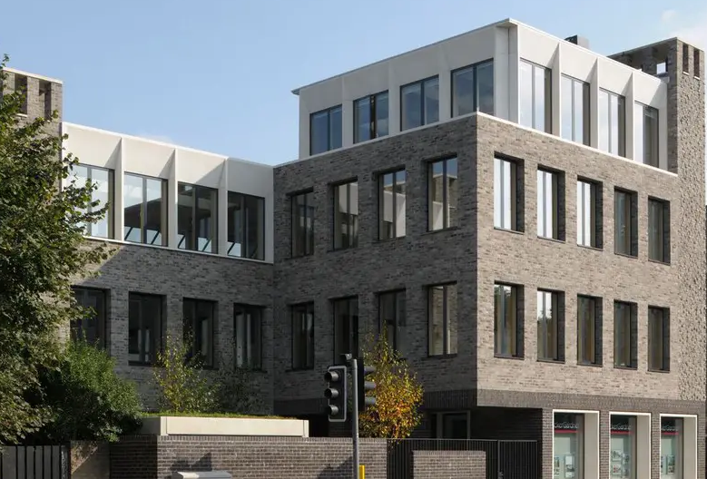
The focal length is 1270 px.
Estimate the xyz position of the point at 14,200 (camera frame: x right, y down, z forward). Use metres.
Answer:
(-6.18, -0.70, 23.13)

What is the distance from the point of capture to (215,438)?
26.9 metres

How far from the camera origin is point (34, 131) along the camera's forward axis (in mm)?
24552

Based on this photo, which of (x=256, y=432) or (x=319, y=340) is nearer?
(x=256, y=432)

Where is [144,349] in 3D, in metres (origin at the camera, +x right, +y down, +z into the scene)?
(-6.03, 3.19, 36.59)

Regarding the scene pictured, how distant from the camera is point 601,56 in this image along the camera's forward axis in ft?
128

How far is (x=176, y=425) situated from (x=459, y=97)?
48.5 feet

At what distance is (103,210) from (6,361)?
3.67 meters

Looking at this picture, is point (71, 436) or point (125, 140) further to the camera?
point (125, 140)

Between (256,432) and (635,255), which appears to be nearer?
(256,432)

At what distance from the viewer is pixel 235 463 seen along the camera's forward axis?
27.0 m

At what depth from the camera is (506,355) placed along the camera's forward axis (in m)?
34.5

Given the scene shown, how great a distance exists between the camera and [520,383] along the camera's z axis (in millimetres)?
34495

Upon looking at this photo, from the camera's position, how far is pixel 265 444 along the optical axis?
27.6 meters

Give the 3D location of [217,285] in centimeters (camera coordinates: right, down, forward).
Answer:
(-414, 139, 3854)

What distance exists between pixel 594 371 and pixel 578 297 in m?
2.23

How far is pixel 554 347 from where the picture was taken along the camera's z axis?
118ft

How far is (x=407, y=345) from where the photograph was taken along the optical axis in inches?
1408

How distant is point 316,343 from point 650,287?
415 inches

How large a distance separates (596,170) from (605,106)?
8.61ft

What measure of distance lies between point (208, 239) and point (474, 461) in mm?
11492
